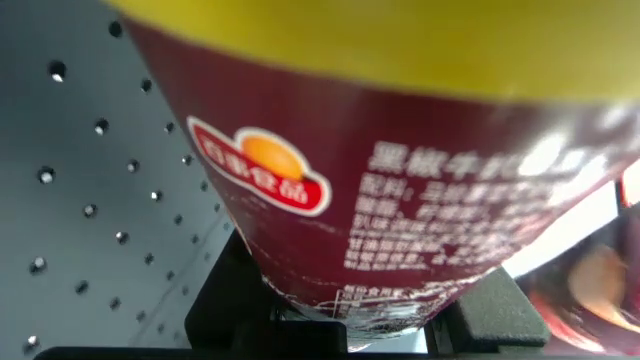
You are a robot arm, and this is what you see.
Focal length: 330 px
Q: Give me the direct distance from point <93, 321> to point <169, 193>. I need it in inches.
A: Estimated: 2.6 inches.
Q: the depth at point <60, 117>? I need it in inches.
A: Looks like 4.5 inches.
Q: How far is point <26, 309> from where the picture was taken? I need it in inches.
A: Looks like 4.6 inches.
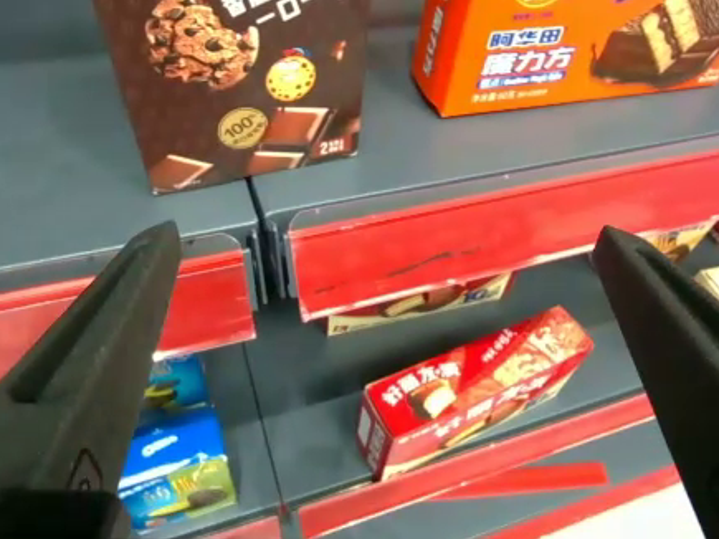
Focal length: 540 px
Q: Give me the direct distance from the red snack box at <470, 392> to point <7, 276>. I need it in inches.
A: Estimated: 11.9 inches.
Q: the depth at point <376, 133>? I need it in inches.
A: Looks like 9.2 inches.
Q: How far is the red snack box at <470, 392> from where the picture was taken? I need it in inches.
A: Looks like 15.6 inches.
